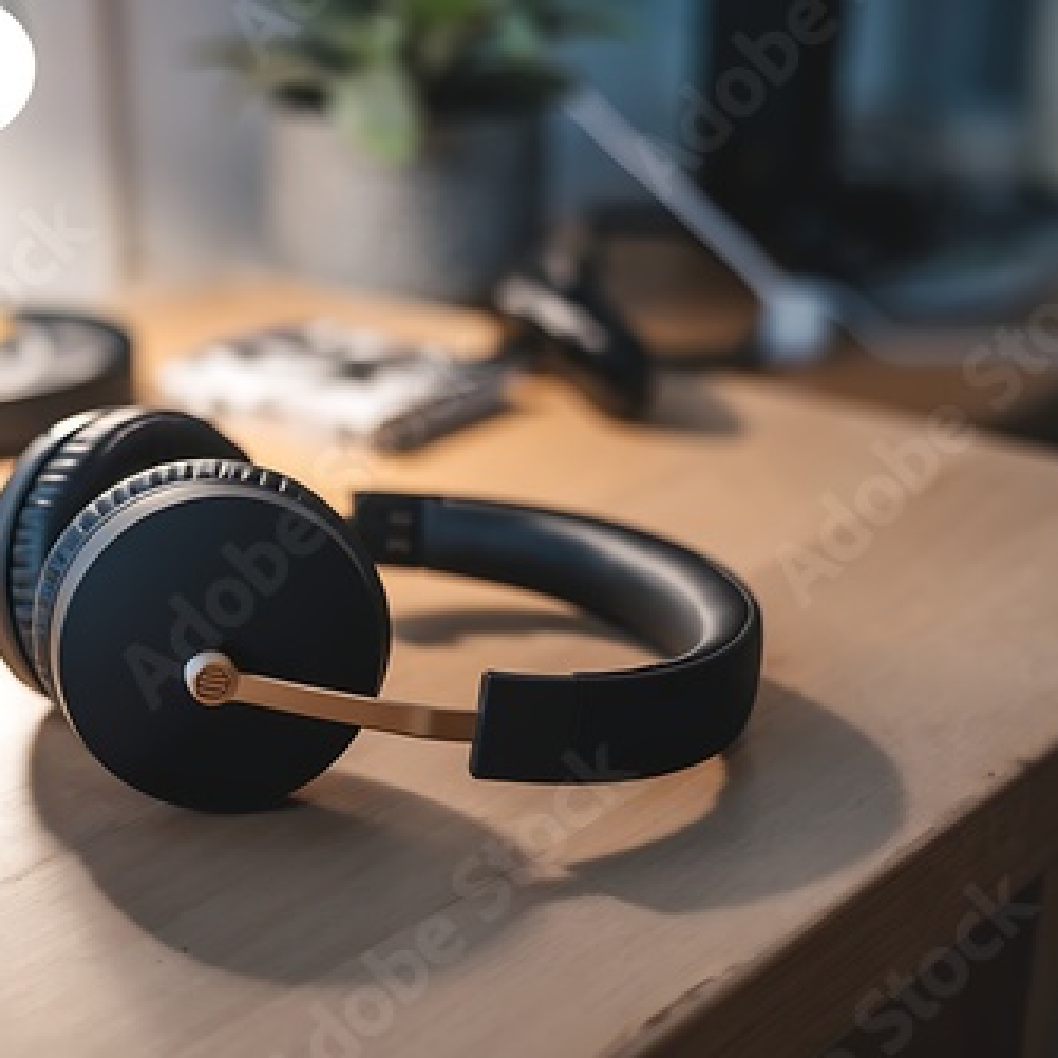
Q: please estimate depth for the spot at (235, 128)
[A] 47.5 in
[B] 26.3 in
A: A
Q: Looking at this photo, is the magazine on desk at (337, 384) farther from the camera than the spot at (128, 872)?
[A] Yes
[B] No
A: A
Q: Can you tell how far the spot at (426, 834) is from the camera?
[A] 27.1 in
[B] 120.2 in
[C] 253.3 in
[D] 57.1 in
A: A
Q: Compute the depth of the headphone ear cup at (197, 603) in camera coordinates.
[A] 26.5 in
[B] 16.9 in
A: A
